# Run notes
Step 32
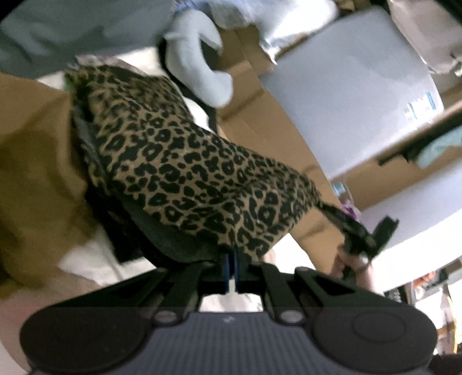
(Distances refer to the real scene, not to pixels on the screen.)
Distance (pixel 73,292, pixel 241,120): 65.6 centimeters
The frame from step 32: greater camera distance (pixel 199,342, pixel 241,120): pixel 241,120
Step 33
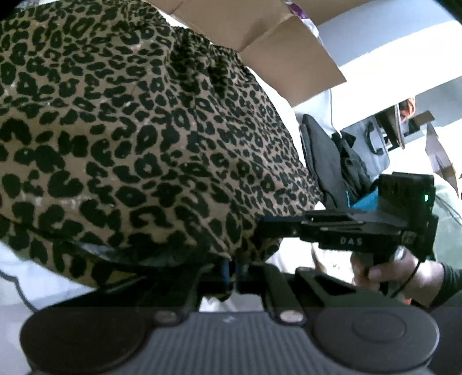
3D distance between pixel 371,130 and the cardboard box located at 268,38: 60.6 centimeters
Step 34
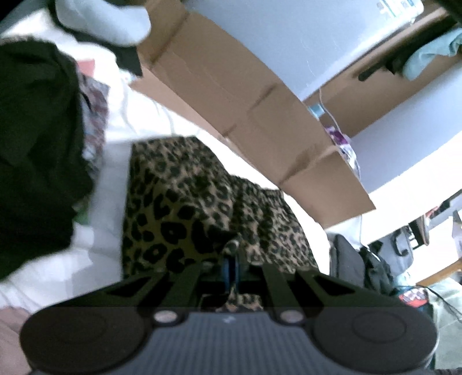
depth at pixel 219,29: 36.0 centimeters
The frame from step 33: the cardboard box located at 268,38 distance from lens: 38.5 centimeters
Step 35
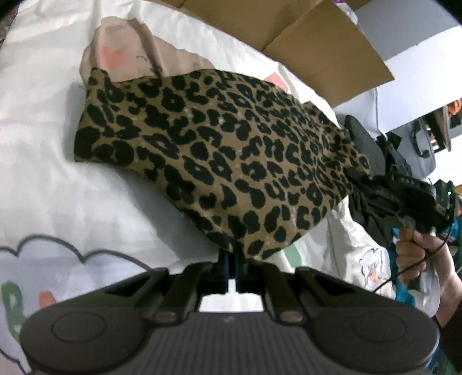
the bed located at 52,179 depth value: 12.4 centimeters
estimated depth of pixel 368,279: 33.8 centimeters
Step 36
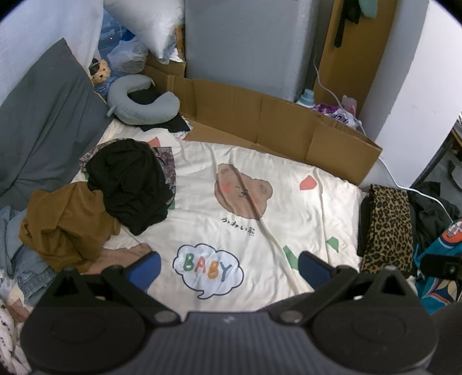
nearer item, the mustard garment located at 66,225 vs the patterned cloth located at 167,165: the mustard garment
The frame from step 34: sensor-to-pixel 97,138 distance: 24.8 centimeters
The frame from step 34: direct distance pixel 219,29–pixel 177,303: 50.7 centimeters
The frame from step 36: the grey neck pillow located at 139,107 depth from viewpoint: 67.7 centimeters
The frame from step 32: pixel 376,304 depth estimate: 5.6 centimeters
